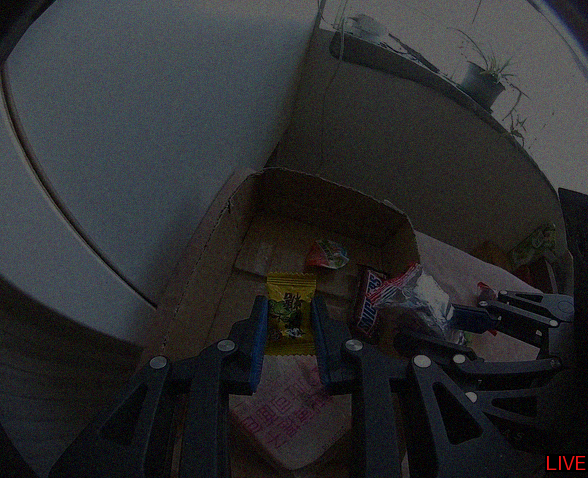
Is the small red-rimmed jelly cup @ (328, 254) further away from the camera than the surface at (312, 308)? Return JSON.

{"value": true}

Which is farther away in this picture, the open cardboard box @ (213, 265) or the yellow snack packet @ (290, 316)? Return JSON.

{"value": "open cardboard box"}

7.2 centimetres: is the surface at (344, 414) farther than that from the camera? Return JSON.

{"value": true}

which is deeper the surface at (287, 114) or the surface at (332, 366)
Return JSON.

{"value": "surface at (287, 114)"}

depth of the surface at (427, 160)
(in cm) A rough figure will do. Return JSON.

{"value_cm": 57}

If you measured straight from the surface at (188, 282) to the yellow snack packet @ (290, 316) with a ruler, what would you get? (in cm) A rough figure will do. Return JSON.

{"value_cm": 7}

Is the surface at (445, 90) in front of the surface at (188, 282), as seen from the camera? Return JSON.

{"value": false}

